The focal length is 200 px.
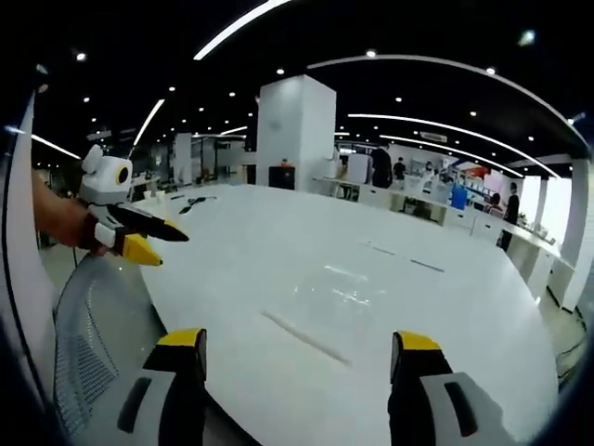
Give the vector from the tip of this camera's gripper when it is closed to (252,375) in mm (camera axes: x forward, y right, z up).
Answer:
(75, -69, -121)

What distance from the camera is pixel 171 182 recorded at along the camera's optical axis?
492.3 cm

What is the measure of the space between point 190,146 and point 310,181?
15.441 feet

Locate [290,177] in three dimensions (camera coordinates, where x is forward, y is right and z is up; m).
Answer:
(2.837, -0.122, 0.922)

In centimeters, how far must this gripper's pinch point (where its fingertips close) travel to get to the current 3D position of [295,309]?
21.4

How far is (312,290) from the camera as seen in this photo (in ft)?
1.262

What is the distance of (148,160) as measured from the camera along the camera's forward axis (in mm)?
4487

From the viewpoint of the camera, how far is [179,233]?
0.253 meters

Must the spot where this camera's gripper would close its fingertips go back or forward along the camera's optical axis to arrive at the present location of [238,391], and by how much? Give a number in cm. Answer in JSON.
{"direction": "forward", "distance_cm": 5.0}

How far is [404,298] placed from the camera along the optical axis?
0.356 metres

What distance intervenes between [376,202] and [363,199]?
0.176 meters

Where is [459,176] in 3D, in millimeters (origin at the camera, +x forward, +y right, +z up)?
(4152, 4833, 1872)

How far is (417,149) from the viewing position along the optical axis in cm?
511.2

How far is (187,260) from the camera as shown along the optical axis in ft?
1.492

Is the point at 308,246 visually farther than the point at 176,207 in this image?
No

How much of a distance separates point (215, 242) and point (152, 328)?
0.358 meters

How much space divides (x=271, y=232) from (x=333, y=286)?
13.22 inches

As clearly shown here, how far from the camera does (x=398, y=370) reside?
0.229 ft

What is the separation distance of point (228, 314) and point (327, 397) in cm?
20.8

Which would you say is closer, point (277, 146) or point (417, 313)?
point (417, 313)

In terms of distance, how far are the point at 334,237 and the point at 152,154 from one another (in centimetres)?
669.6

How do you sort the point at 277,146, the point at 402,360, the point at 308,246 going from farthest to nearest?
the point at 277,146, the point at 308,246, the point at 402,360

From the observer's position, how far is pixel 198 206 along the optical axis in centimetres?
96.9

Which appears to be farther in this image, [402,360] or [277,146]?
[277,146]

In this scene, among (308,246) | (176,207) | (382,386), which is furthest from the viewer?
(176,207)

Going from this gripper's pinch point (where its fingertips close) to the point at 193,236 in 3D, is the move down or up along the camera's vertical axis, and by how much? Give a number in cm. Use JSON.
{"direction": "up", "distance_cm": 6.3}

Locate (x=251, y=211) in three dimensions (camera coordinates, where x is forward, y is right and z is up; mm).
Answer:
(902, -222, 128)
